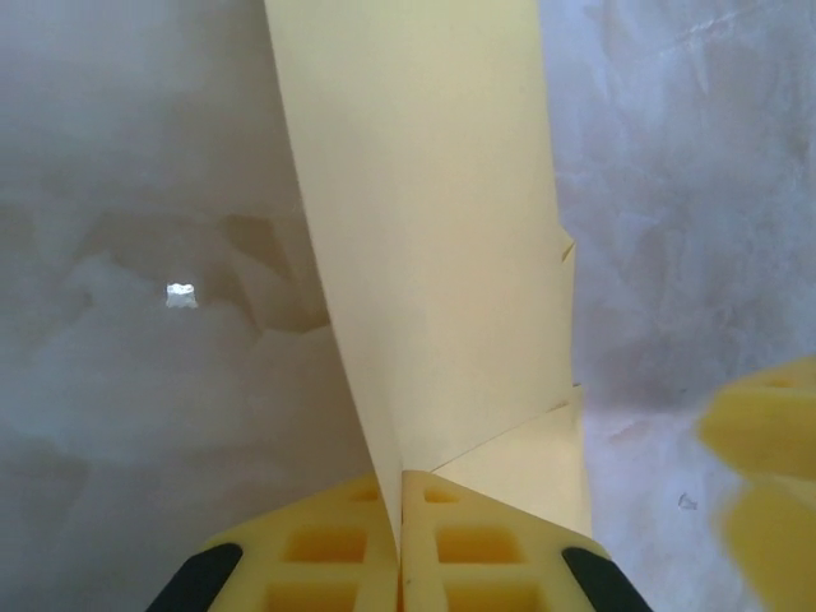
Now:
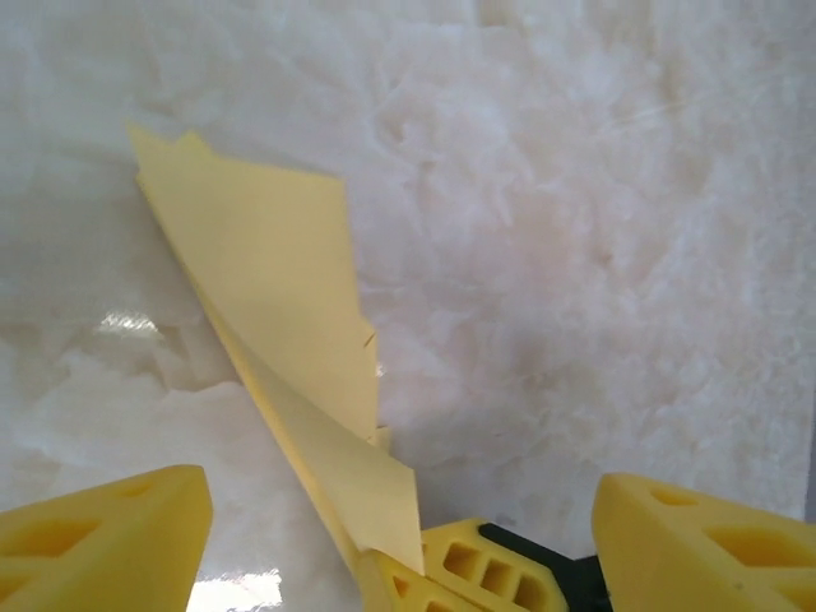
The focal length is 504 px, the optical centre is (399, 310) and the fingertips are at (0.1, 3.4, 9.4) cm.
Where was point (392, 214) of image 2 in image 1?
[572, 57]
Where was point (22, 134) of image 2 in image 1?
out of view
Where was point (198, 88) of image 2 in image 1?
out of view
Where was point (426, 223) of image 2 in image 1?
[612, 78]
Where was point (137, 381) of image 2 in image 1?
[209, 316]
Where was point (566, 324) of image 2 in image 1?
[758, 239]
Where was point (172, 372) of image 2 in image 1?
[265, 301]
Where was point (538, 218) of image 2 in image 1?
[736, 85]
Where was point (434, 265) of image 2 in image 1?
[620, 143]
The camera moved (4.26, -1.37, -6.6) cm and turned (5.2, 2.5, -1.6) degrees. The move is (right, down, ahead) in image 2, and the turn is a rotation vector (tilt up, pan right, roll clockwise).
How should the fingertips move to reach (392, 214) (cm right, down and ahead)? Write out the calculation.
In image 1: (572, 57)
Lens distortion: small
Corrected for the turn = (572, 57) rotated by (-5.2, -2.5, 1.6) degrees = (548, 119)
Disparity in x = 548 - 392 = 156 px
Pixels from centre = 548 - 399 = 149 px
Depth = (focal length * move right - pixels from centre * move ahead) / disparity = (504 * 4.26 - 149 * (-6.6)) / 156 = (2147.04 - (-983.4)) / 156 = 3130.44 / 156 = 20.1 cm
Right of the camera = (x - centre x) * depth / focal length = (392 - 399) * 20.1 / 504 = -0.3 cm
Down from the camera = (y - centre y) * depth / focal length = (214 - 310) * 20.1 / 504 = -3.8 cm
Offset = (right, down, depth) - fingertips = (-0.3, -3.8, 20.1) - (0.1, 3.4, 9.4) = (-0.4, -7.2, 10.7) cm
Would the fingertips close on that exact spot? no
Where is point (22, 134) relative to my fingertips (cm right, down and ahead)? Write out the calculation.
In image 1: out of view, so can't triangulate
Depth by eye: about 13.1 cm
Right of the camera: about -10.0 cm
Down from the camera: about -4.6 cm
Offset = (right, down, depth) - fingertips = (-10.0, -4.6, 13.1) - (0.1, 3.4, 9.4) = (-10.1, -8.0, 3.7) cm
Would the fingertips close on that exact spot? no
